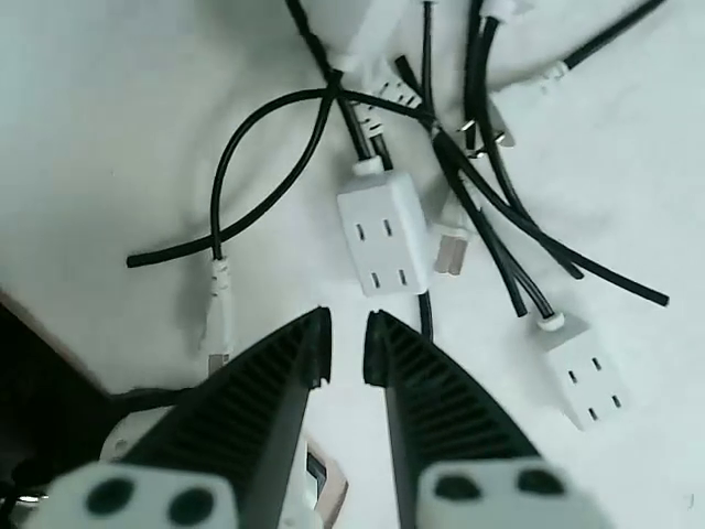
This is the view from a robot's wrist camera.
What's the range from the camera to the white socket block near (x=382, y=237)?
approximately 19.9 cm
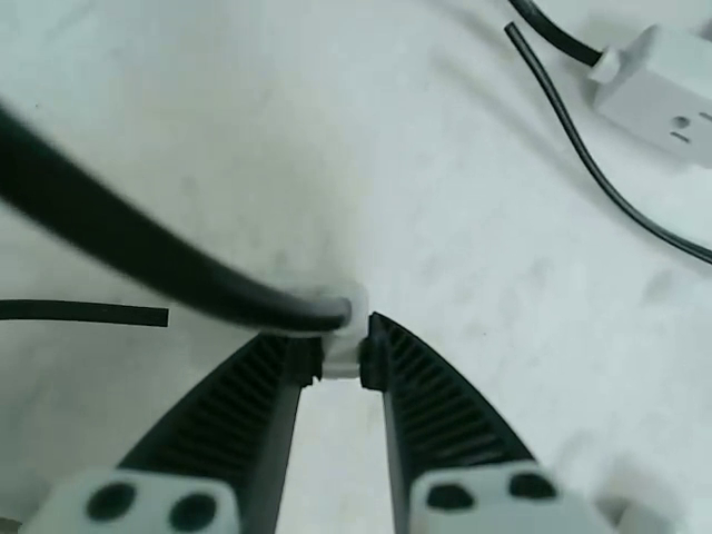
What's the range from the camera to pixel (x=582, y=470)?
approximately 15.3 cm
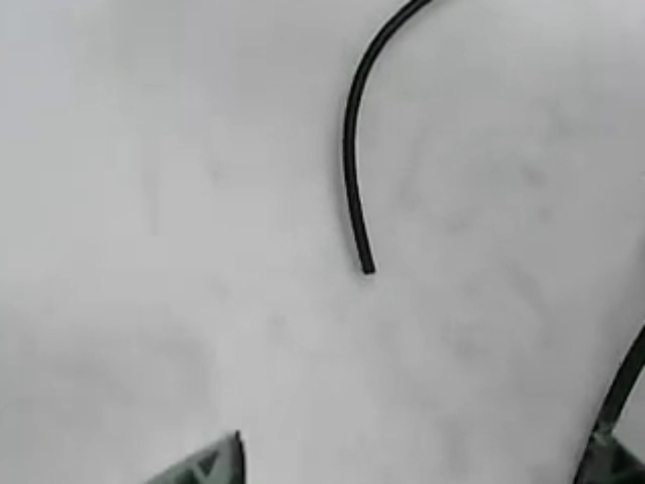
What's the range from the camera to pixel (x=531, y=482)?
approximately 21.8 cm
